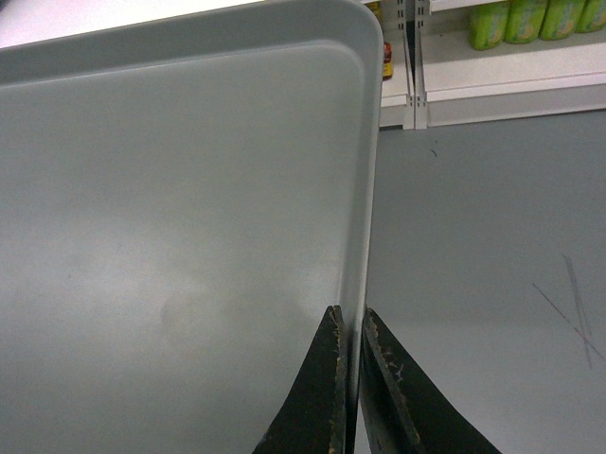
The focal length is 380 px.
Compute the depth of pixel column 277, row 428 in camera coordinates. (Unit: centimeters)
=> Somewhere near 6 centimeters.
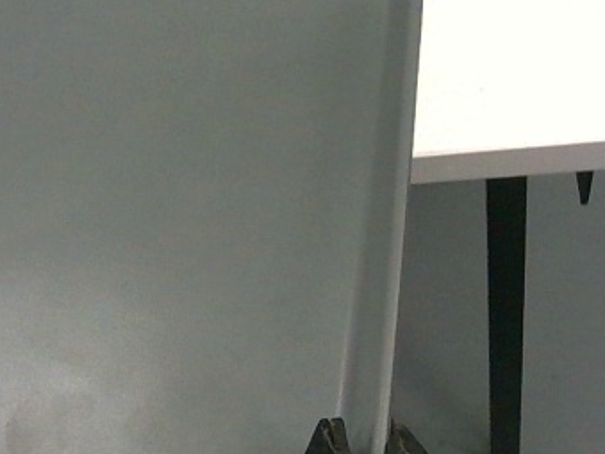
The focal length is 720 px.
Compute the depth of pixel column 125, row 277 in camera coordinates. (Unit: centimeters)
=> Somewhere near 13 centimeters.
